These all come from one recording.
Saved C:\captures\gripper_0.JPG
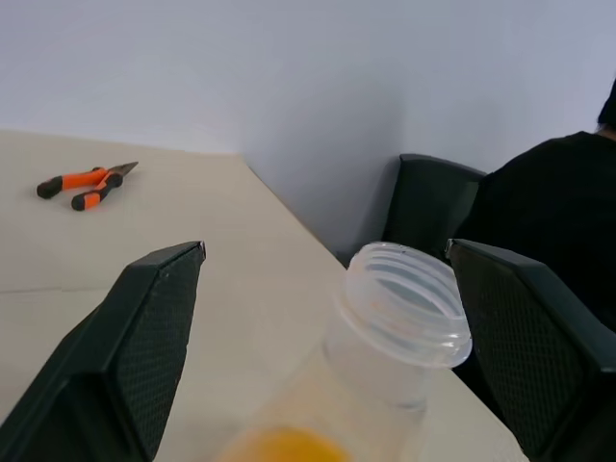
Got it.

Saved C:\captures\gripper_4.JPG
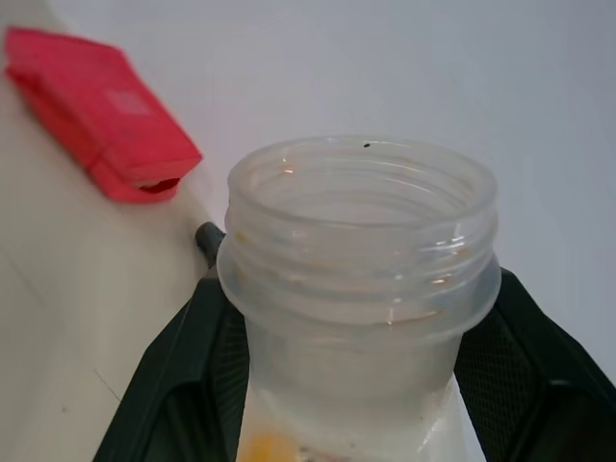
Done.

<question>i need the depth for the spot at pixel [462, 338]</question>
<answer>3.0 inches.</answer>
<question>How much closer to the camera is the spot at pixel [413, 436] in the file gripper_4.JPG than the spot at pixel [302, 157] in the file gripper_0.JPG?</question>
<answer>31.5 inches.</answer>
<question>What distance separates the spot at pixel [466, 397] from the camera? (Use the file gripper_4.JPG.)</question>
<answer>3.0 inches.</answer>
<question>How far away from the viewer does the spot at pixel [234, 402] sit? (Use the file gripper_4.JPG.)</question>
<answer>2.6 inches.</answer>
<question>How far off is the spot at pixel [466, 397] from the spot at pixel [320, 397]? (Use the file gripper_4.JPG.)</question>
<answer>1.1 inches.</answer>
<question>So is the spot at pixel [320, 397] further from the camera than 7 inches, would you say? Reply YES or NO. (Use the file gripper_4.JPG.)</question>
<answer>NO.</answer>
